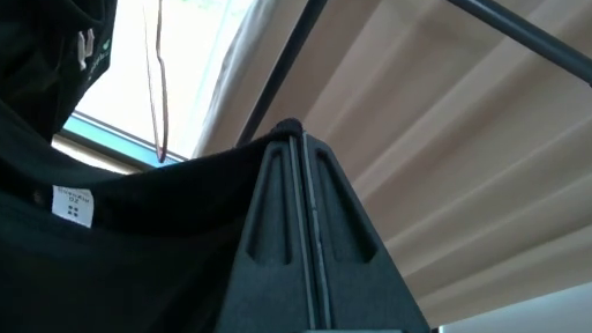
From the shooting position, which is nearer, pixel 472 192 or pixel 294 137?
pixel 294 137

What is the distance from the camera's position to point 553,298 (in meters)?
1.086

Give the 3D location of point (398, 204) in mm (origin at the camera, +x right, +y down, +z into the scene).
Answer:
(254, 92, 948)

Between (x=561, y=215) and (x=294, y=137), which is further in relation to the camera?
(x=561, y=215)

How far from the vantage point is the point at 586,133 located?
0.664m

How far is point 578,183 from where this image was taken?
2.498 ft

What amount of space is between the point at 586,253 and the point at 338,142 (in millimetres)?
661

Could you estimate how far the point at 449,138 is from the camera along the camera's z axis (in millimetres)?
754

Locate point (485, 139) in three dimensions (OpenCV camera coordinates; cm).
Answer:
(35.9, -5.2, 73.3)

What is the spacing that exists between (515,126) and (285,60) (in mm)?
478

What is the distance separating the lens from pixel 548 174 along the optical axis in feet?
2.496

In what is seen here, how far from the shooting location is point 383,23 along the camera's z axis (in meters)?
0.608

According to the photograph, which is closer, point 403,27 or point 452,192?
point 403,27

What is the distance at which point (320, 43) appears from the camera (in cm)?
65.0

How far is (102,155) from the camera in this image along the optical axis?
4.197 feet

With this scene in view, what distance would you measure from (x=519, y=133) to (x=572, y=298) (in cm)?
63.6

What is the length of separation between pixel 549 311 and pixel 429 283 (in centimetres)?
31.1

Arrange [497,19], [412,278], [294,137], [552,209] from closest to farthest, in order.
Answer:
[294,137] < [497,19] < [552,209] < [412,278]

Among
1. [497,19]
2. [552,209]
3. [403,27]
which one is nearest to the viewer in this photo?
[497,19]

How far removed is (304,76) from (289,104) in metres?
0.080

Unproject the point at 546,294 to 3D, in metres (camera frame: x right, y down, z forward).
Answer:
(0.707, 0.361, 1.103)

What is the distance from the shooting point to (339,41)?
2.108 ft

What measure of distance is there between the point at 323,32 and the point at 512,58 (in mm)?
297
